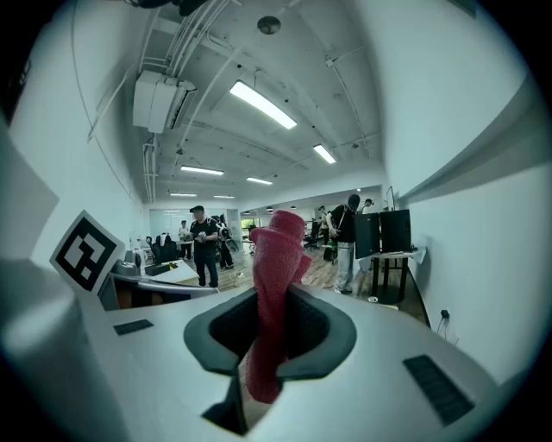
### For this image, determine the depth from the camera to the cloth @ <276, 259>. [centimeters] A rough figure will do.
9

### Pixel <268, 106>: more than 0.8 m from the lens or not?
yes

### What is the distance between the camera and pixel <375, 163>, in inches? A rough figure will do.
141

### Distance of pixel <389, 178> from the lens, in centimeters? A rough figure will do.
287

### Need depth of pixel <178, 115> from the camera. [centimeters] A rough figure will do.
135

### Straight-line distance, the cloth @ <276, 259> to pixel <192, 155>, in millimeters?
5029

